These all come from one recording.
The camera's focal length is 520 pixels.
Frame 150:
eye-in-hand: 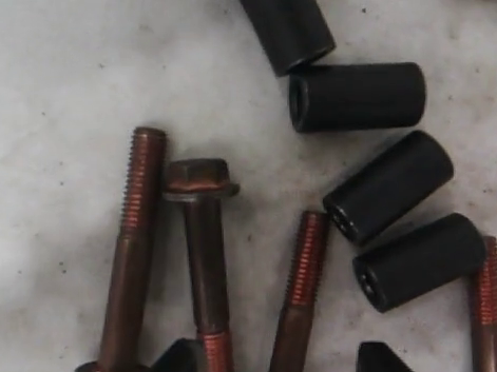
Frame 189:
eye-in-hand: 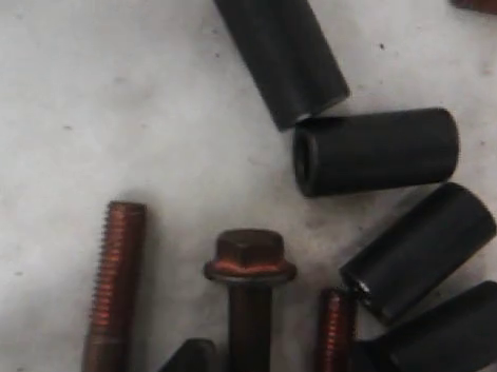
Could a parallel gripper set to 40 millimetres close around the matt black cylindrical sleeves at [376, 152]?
yes

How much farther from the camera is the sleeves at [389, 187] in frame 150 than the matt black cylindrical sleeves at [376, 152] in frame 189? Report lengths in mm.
30 millimetres

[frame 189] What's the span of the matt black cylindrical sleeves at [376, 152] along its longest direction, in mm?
34 millimetres

